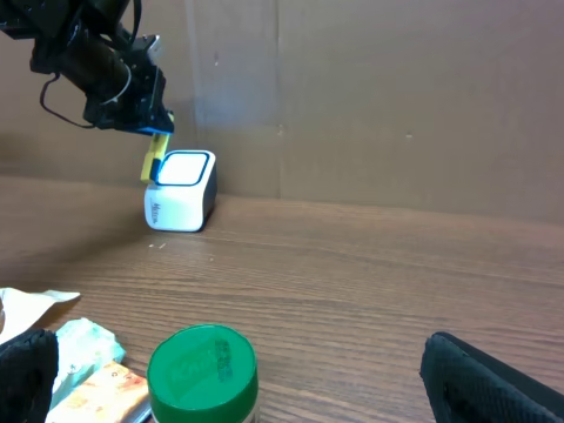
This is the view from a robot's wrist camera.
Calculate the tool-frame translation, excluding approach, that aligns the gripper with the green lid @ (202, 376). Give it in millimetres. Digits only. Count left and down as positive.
+23, +108

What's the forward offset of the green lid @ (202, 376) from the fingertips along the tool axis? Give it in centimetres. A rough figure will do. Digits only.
9

